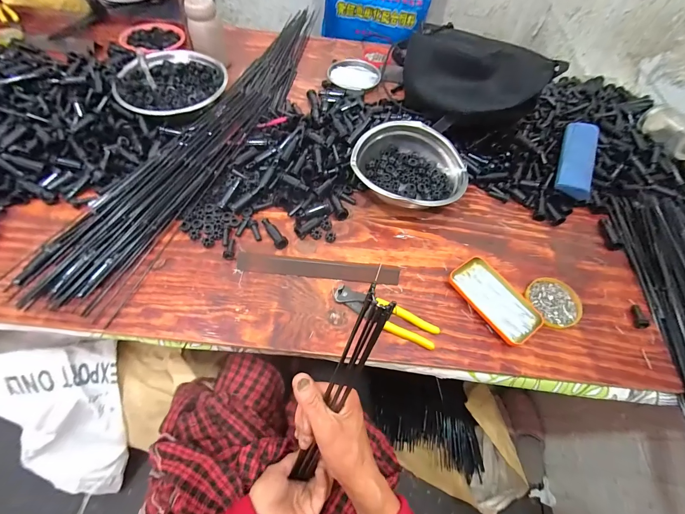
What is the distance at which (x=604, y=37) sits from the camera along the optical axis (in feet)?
3.283

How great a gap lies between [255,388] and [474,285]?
0.431m

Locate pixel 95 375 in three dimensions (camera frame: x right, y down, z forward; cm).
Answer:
(-62.8, 30.1, 78.5)

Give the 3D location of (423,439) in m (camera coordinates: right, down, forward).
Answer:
(0.269, 0.607, 1.026)

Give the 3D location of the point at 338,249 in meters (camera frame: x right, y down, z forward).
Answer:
(-0.008, -0.013, 0.541)

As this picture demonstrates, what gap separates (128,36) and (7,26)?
0.367 m

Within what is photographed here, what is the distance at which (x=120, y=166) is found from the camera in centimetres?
58.7

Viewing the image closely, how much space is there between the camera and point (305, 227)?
543 mm

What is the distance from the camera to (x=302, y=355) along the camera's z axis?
0.463 metres

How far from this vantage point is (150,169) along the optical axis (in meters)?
0.545

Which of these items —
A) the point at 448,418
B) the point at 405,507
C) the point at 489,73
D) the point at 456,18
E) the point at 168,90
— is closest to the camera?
the point at 405,507

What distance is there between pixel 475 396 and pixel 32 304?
1.024 m

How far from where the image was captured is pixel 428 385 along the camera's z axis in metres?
1.041

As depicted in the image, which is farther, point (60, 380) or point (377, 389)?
point (377, 389)

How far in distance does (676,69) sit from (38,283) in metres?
1.394

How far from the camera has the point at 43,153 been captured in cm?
57.4

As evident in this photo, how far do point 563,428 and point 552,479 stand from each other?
0.186 meters

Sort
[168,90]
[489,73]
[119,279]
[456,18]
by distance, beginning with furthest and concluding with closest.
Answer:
[456,18] → [168,90] → [489,73] → [119,279]

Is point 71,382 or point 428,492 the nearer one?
point 71,382

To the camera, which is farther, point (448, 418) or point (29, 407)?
point (448, 418)

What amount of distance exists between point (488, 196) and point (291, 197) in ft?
1.311

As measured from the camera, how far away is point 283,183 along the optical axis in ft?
1.939

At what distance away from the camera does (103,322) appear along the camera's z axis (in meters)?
0.459
